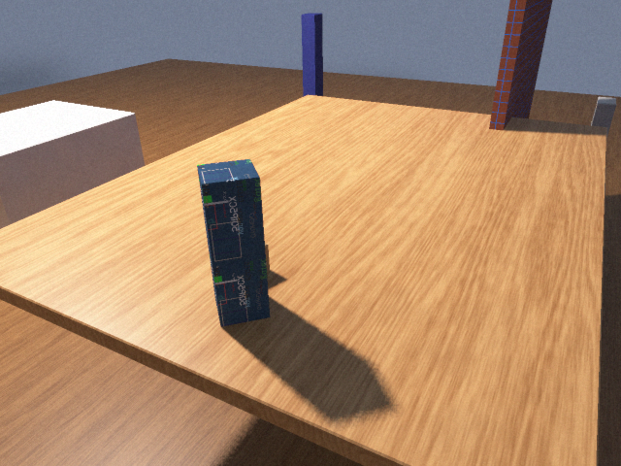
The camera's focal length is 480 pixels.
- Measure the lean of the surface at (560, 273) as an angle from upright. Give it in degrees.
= 90
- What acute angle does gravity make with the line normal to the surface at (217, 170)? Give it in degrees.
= 0
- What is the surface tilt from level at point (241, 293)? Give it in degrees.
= 90
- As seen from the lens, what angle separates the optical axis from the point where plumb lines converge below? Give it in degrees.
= 61
